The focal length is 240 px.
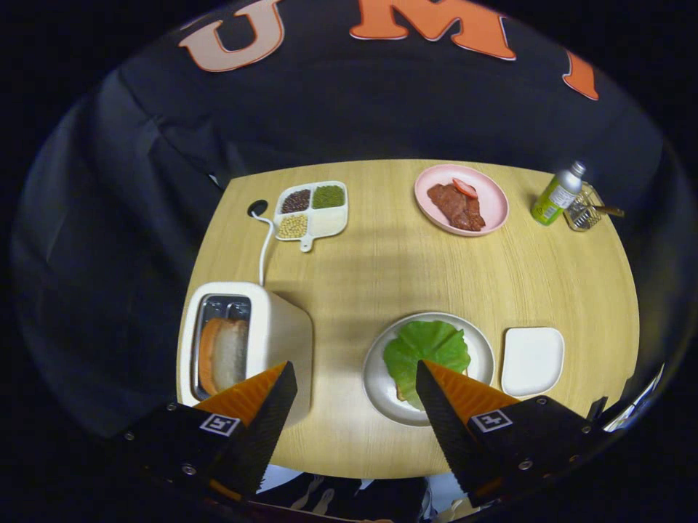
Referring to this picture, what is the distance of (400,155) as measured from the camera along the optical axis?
2.116 ft

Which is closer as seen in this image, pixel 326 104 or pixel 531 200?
pixel 531 200

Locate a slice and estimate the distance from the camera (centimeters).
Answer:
[225,354], 17.6 centimeters

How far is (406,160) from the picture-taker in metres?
0.57

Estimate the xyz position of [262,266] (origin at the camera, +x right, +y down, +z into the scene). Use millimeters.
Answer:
(-167, 9, 437)

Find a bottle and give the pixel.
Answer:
[557,195]

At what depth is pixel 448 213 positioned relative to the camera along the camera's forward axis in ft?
1.43

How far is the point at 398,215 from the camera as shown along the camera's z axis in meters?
0.48

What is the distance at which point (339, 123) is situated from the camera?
57.6cm

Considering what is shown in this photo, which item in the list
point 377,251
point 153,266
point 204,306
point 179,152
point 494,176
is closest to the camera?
point 204,306

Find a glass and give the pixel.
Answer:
(582, 211)

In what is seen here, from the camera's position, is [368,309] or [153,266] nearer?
[368,309]

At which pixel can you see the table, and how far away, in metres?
[392,268], 0.418 metres

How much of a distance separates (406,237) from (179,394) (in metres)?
0.63

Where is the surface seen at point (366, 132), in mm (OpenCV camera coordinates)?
(46, -428, 594)

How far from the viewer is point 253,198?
1.893ft

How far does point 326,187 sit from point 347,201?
6.9 cm

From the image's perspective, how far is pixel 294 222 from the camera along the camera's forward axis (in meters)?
0.49

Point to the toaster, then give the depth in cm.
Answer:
(280, 330), 25.0 cm

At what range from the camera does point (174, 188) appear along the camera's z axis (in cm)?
66.0

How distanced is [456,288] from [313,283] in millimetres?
253

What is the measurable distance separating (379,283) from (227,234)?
387 millimetres

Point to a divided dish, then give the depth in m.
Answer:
[311, 211], 0.490 m
